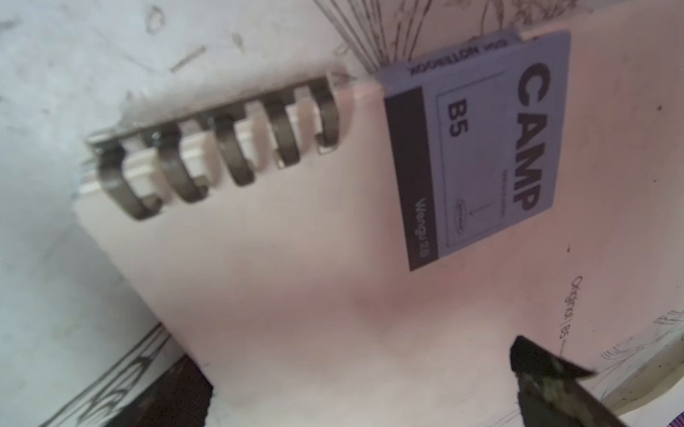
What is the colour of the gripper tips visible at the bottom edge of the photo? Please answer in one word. Black
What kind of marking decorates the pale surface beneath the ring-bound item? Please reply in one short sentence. The surface is decorated with dark, thin line drawings that resemble plant stems.
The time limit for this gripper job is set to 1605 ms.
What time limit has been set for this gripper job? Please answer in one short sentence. The time limit for this gripper job is 1605 ms.
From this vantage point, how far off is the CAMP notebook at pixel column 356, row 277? The CAMP notebook at pixel column 356, row 277 appears at a camera distance of 95 mm.
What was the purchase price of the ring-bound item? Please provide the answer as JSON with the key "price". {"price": "cannot be determined from the photo"}
